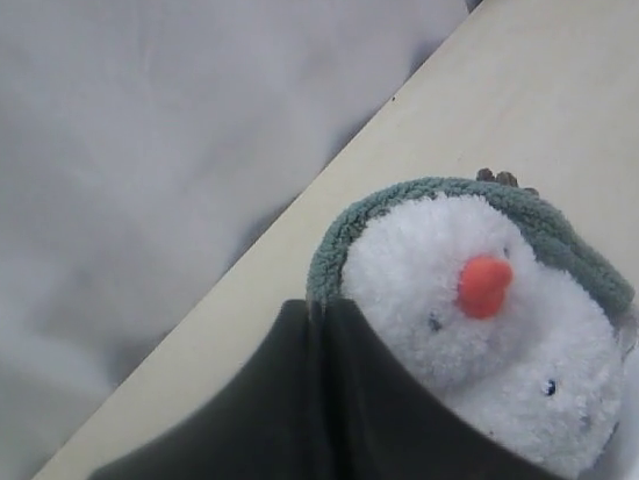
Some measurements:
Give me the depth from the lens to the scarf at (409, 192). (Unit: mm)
~321 mm

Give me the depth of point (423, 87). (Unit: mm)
~747 mm

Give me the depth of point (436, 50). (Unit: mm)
~804 mm

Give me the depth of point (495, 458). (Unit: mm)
~64 mm

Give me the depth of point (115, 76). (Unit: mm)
~512 mm

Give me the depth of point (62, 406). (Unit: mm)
~553 mm

